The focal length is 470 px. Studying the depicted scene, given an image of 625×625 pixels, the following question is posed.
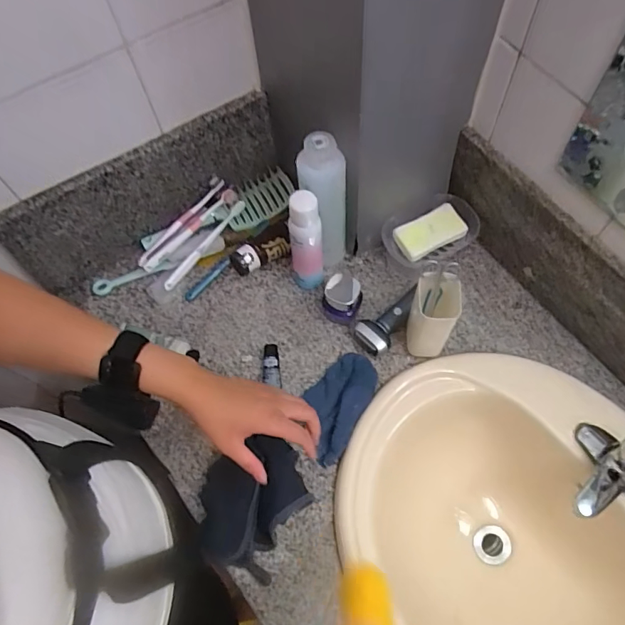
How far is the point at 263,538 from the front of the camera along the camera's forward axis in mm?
535

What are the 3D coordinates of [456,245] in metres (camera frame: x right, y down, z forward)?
(0.227, -0.098, 0.730)

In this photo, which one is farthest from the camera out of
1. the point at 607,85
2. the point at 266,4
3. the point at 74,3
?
the point at 607,85

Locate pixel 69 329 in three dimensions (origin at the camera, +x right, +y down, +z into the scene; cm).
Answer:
(-21.5, 2.1, 44.1)

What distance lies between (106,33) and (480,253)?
56.5 centimetres

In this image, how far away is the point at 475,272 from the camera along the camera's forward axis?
741 millimetres

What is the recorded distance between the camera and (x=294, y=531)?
1.825ft

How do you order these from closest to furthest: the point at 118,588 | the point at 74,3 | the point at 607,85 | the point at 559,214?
1. the point at 118,588
2. the point at 74,3
3. the point at 559,214
4. the point at 607,85

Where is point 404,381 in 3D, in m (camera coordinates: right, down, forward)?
(0.134, 0.102, 0.649)

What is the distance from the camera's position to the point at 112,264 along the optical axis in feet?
2.506

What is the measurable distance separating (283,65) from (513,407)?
0.721 metres

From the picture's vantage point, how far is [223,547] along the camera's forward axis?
533 millimetres

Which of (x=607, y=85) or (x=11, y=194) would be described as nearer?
(x=11, y=194)

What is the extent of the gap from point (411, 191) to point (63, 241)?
503 millimetres

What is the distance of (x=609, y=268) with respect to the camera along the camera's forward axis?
0.571 m

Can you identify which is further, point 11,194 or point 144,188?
point 144,188

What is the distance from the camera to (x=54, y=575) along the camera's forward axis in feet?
1.046

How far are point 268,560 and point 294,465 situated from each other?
0.119 metres

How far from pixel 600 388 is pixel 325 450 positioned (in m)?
0.406

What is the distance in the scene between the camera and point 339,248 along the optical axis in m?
0.739

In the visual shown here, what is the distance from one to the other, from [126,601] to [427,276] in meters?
0.474

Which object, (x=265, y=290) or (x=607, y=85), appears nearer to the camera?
(x=265, y=290)

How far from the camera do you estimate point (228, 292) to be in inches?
29.06
